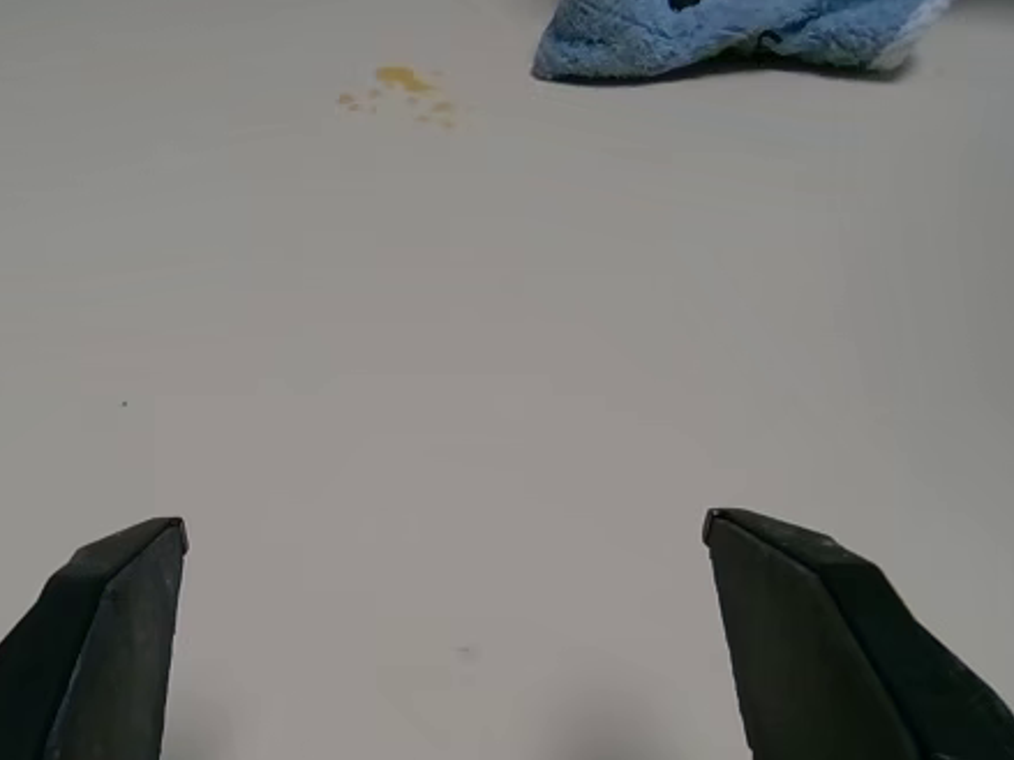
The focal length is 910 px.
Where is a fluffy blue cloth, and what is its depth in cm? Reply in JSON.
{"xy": [821, 8], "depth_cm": 36.6}
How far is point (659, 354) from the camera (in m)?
0.243
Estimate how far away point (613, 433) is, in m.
0.223
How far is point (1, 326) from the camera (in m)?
0.259
